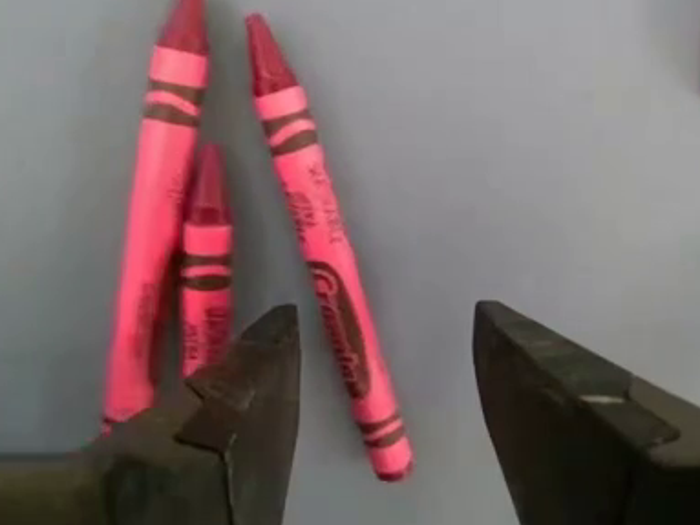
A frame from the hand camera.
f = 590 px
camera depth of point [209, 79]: 98 mm
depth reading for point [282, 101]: 95 mm
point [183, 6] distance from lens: 90 mm
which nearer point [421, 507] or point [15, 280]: Point [15, 280]
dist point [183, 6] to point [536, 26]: 61 mm
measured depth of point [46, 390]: 110 mm
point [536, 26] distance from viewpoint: 106 mm
